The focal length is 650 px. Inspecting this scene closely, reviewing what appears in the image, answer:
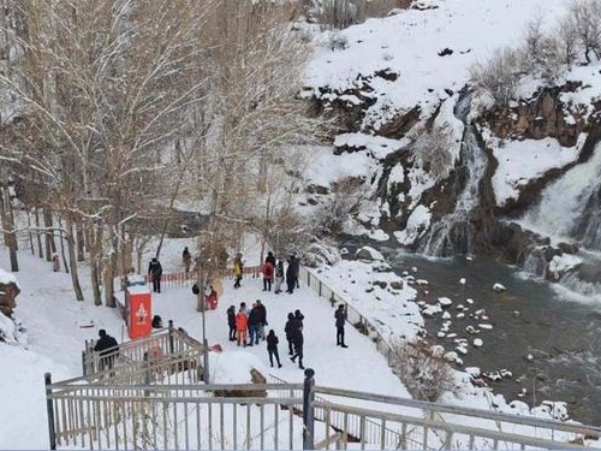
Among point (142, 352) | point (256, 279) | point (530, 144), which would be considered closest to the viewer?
point (142, 352)

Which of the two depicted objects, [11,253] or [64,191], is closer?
[64,191]

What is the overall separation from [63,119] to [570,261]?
57.5ft

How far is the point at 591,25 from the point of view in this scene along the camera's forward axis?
29.7 meters

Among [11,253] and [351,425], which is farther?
[11,253]

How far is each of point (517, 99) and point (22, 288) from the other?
22.3 meters

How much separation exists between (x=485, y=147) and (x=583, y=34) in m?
7.13

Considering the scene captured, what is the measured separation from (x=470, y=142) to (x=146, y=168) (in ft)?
56.0

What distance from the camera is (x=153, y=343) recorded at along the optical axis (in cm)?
1135

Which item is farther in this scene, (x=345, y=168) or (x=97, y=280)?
(x=345, y=168)

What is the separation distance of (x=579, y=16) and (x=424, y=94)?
8.16 metres

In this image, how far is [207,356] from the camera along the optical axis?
977cm

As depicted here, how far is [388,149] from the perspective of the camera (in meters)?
33.1

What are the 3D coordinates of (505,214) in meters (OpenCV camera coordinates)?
(8.64, -0.46, 26.94)

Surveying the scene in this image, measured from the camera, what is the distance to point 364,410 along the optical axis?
15.9ft

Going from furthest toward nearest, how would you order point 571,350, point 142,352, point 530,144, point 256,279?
point 530,144
point 256,279
point 571,350
point 142,352

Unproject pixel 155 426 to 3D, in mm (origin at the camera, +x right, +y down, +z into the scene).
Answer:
(-1555, 2157, 6991)

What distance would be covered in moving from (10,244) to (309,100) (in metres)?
19.1

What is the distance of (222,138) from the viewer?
21.4 metres

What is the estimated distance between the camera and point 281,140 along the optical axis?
2291 cm

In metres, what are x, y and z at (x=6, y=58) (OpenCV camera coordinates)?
(-9.40, -5.35, 20.98)

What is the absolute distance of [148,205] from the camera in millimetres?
23137

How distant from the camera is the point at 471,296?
72.0 feet
